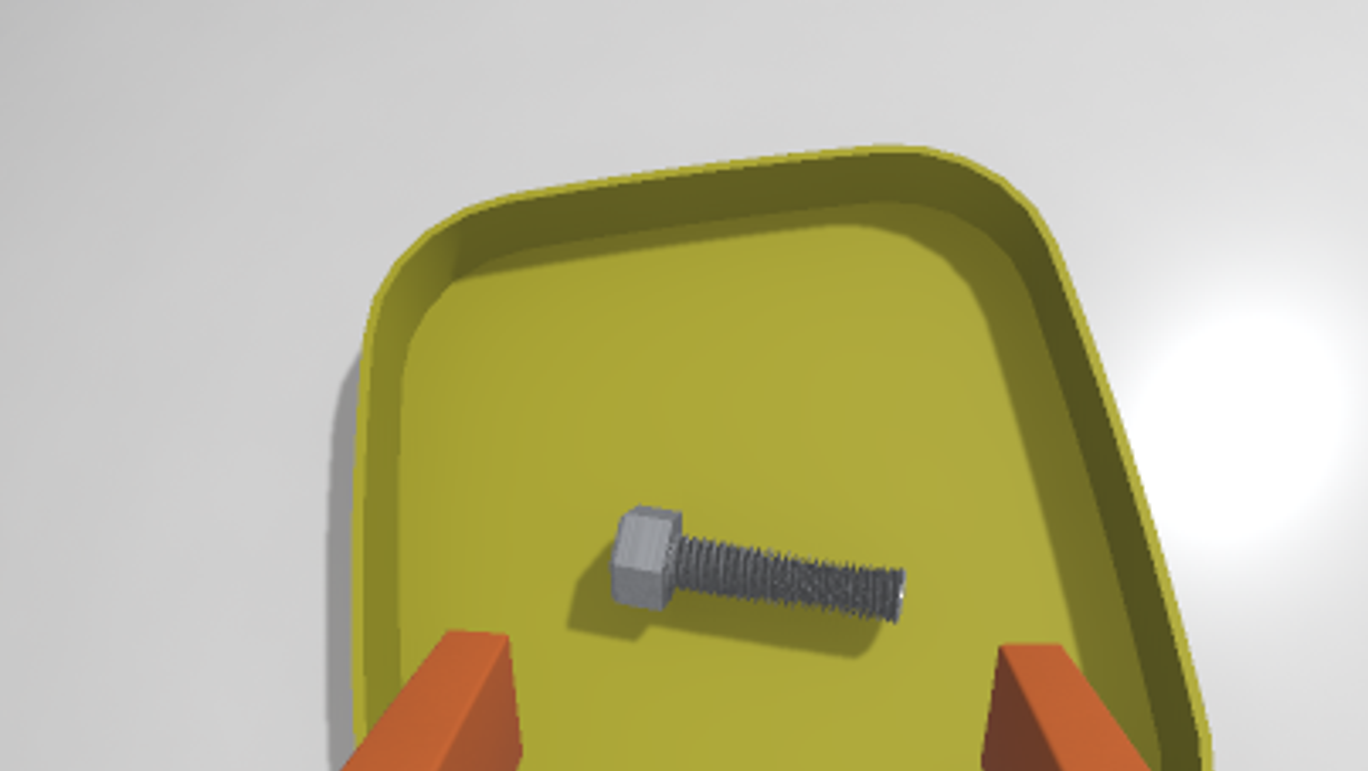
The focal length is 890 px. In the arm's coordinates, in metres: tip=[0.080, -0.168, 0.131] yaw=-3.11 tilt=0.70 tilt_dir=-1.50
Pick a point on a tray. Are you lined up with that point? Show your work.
Tray: pixel (714, 725)
Where the gripper would land if lowered vertically: (758, 736)
Offset right in the image: about -0.008 m
Offset up in the image: about 0.001 m
Image right, in the arm's axes = (cos(yaw), sin(yaw)) = (cos(-3.11), sin(-3.11)) = (-1.000, -0.032)
Image up, in the arm's axes = (-sin(yaw), cos(yaw)) = (0.032, -1.000)
Move = offset right * image right + offset up * image up = -0.008 * (-1.000, -0.032) + 0.001 * (0.032, -1.000) = (0.008, -0.001) m
Target = tip + move = (0.080, -0.168) + (0.008, -0.001) = (0.088, -0.169) m
Distance to move = sqrt(0.008^2 + (-0.001)^2) = 0.008 m
Lined up (within 0.02 m)? 0.008 < 0.02, so yes
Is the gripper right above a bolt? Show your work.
Bolt: pixel (738, 572)
Where the gripper would land if lowered vertically: (758, 736)
Offset right in the image: about -0.004 m
Offset up in the image: about 0.026 m
Image right, in the arm's axes = (cos(yaw), sin(yaw)) = (cos(-3.11), sin(-3.11)) = (-1.000, -0.032)
Image up, in the arm's axes = (-sin(yaw), cos(yaw)) = (0.032, -1.000)
Move = offset right * image right + offset up * image up = -0.004 * (-1.000, -0.032) + 0.026 * (0.032, -1.000) = (0.005, -0.026) m
Target = tip + move = (0.080, -0.168) + (0.005, -0.026) = (0.085, -0.194) m
Distance to move = sqrt(0.005^2 + (-0.026)^2) = 0.026 m
Lined up (within 0.02 m)? 0.026 >= 0.02, so no
